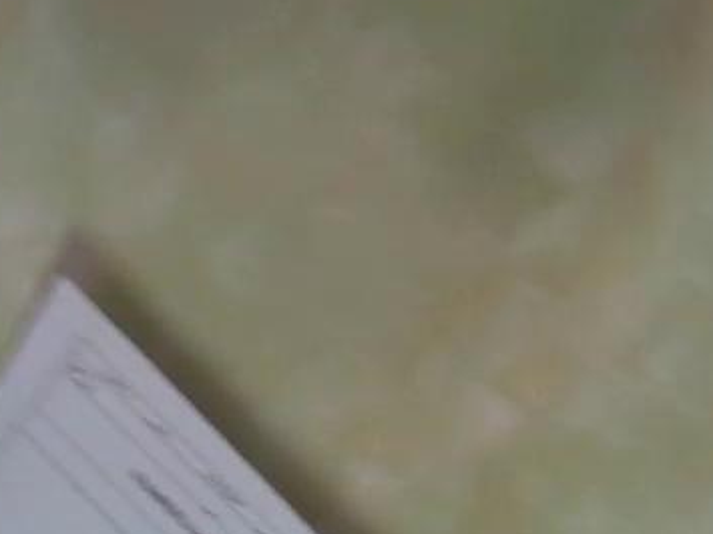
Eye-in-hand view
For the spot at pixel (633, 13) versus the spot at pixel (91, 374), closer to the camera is the spot at pixel (633, 13).
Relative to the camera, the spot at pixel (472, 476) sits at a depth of 15.3 centimetres.
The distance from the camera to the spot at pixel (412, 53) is 13.7 centimetres.
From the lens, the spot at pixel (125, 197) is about 15.9 centimetres away.
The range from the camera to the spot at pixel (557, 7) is 12.9 centimetres.
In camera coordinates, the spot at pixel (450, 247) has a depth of 14.3 centimetres.
